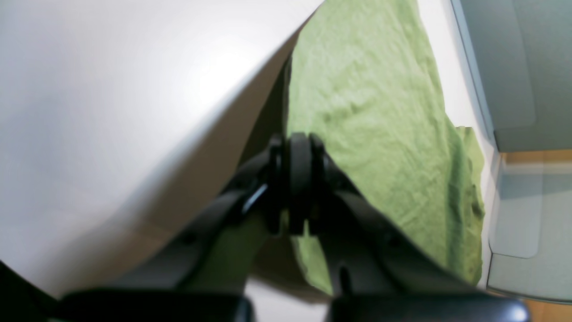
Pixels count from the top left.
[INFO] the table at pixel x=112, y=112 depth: 5.4in
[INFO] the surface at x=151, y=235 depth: 5.6in
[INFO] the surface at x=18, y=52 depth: 4.5in
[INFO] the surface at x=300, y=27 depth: 9.2in
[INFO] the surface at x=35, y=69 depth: 4.7in
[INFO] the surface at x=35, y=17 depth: 4.7in
